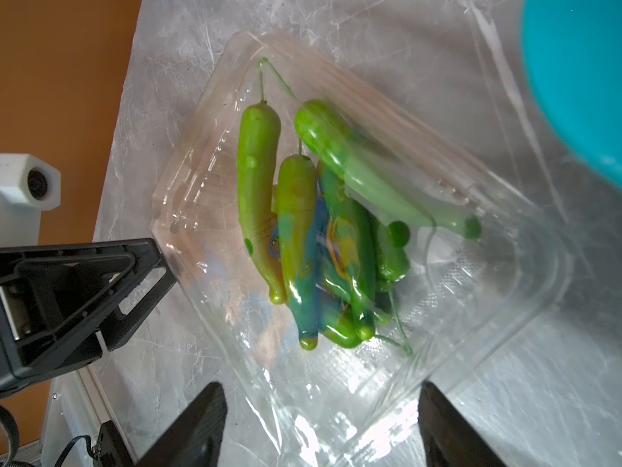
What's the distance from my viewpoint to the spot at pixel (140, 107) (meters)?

Roughly 0.361 meters from the viewpoint.

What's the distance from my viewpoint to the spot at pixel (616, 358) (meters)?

Roughly 0.111 meters from the viewpoint.

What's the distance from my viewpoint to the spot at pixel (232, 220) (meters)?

Roughly 0.252 meters from the viewpoint.

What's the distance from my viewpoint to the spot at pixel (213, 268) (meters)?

Roughly 0.266 meters from the viewpoint.

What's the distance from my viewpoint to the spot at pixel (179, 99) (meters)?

Roughly 0.308 meters from the viewpoint.

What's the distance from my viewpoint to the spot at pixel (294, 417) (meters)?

Roughly 0.206 meters from the viewpoint.

